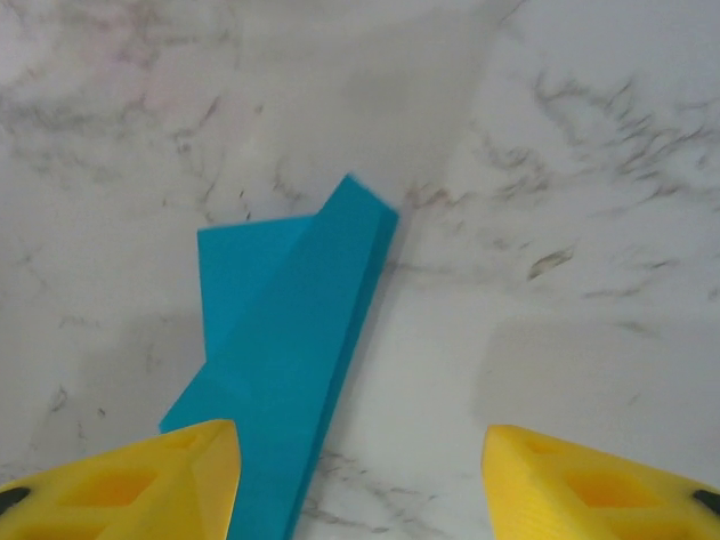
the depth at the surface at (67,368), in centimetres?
I'd estimate 21 centimetres.
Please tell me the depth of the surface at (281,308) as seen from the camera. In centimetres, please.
The depth is 17 centimetres.
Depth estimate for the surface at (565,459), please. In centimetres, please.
The surface at (565,459) sits about 7 centimetres away.
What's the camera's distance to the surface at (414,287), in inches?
6 inches, roughly.
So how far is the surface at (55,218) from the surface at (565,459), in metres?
The distance is about 0.24 metres.
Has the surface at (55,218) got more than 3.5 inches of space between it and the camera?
Yes
